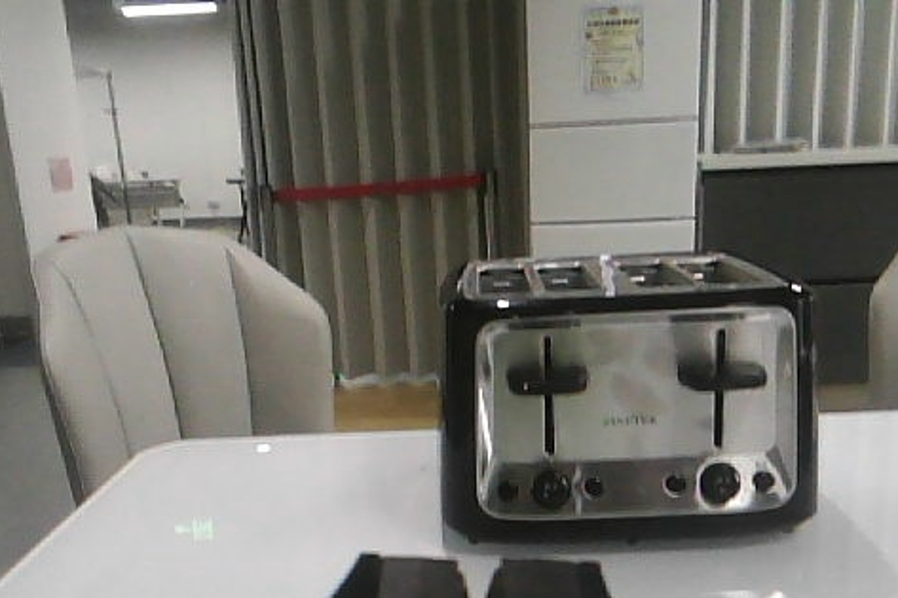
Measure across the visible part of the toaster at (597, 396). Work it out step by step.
Physical span ≈ 24.9 cm
Edges: (443, 400), (813, 392)
Span in the image = √((813 − 443)² + (400 − 392)²) = 370 px
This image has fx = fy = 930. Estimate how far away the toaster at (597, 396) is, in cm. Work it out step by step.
Depth = focal length × physical span ÷ span in the image = 930 × 24.9 ÷ 370 = 62.6 cm
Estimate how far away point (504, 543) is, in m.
0.66
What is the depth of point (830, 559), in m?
0.63
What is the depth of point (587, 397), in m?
0.63
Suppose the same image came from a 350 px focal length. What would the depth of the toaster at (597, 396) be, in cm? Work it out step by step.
Depth = focal length × physical span ÷ span in the image = 350 × 24.9 ÷ 370 = 23.6 cm
